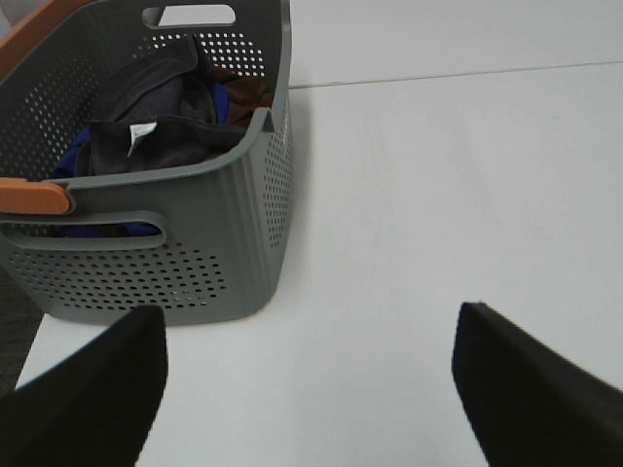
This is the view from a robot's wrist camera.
[request] If the gripper is at the image centre, which way, left or right, must it move in the image to reach the towel at pixel column 164, row 135? Format: JSON
[reply] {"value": "left"}
[request] With a depth crop keeping only points farther than some threshold, which of the orange grip at pixel column 34, row 194 or the small white label at pixel column 143, row 131 could be kept while the other is removed? Format: JSON
[reply] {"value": "the small white label"}
[request] After a horizontal flip of the picture, which one should I tell a viewer is the leftmost, the orange grip at pixel column 34, row 194 or the small white label at pixel column 143, row 131? Format: JSON
[reply] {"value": "the small white label"}
[request] Would moving the orange grip at pixel column 34, row 194 rightward in the camera view bring it horizontally closer to the small white label at pixel column 143, row 131? Format: JSON
[reply] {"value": "yes"}
[request] With one ping from a sonar on the camera, would it pick up the echo off the orange grip at pixel column 34, row 194 before the one off the small white label at pixel column 143, row 131? Format: JSON
[reply] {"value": "yes"}
